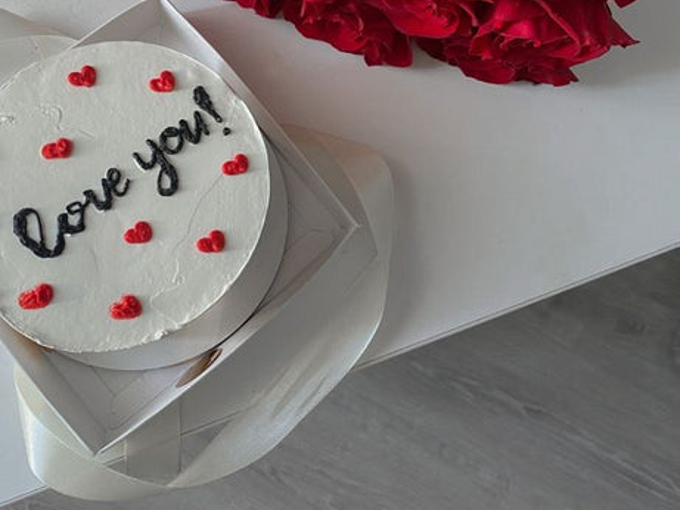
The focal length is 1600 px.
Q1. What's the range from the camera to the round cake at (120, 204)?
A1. ~571 mm

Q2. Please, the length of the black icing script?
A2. ~84 mm

